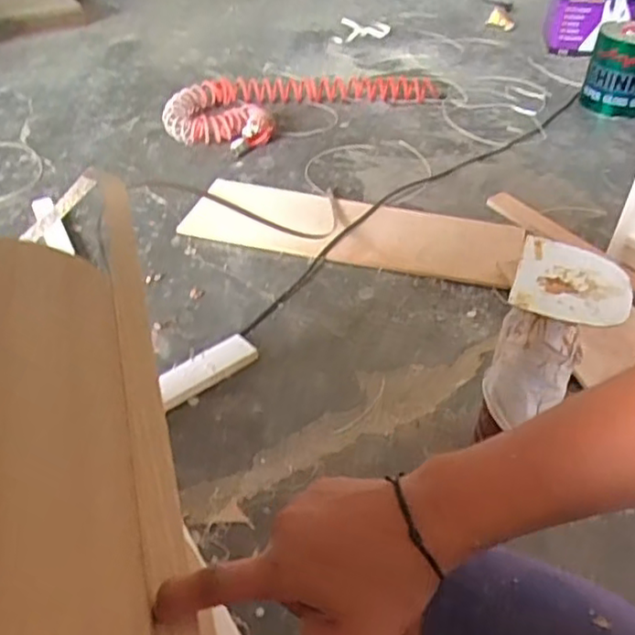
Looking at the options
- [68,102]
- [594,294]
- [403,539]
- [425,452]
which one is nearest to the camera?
[403,539]

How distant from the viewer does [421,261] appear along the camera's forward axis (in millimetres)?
1228

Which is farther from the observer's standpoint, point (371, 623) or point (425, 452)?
point (425, 452)

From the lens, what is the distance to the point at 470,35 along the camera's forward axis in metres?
2.379

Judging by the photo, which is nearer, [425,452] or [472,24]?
[425,452]

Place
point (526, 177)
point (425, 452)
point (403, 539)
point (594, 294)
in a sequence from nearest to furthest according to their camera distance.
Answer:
point (403, 539)
point (594, 294)
point (425, 452)
point (526, 177)

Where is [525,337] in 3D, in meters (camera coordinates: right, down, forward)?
(0.236, 0.022, 0.737)

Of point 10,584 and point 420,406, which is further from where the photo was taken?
point 420,406

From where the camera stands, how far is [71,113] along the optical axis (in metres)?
1.760

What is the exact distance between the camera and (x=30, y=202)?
1431 mm

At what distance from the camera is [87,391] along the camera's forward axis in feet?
1.439

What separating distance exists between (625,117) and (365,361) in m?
1.219

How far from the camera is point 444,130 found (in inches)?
66.98

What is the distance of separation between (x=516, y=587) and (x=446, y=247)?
2.803 feet

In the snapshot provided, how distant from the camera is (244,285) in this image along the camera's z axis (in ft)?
3.987

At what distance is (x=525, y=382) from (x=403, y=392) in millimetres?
289

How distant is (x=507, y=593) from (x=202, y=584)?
0.241 metres

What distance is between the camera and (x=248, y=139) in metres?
1.558

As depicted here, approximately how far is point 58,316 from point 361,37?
2.056m

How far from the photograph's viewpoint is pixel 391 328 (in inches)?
44.79

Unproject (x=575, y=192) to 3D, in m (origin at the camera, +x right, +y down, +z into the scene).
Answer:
(0.589, -0.284, 1.483)

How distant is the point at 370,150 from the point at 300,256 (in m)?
0.465

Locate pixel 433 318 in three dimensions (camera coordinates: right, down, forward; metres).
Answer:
(0.203, 0.002, 1.139)
